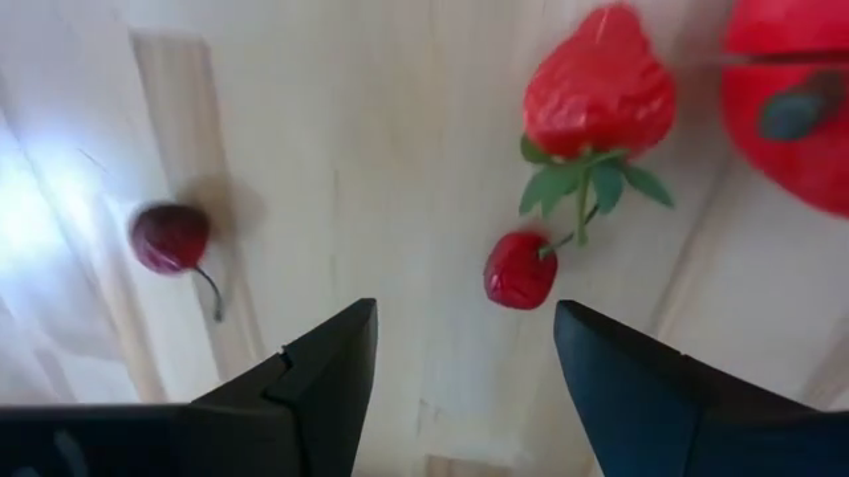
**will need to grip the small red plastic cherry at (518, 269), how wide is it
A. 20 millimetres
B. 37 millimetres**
A

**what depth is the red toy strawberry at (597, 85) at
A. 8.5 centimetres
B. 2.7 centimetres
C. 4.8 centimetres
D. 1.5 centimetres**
A

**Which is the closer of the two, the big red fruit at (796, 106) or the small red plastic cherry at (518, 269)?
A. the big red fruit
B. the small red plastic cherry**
A

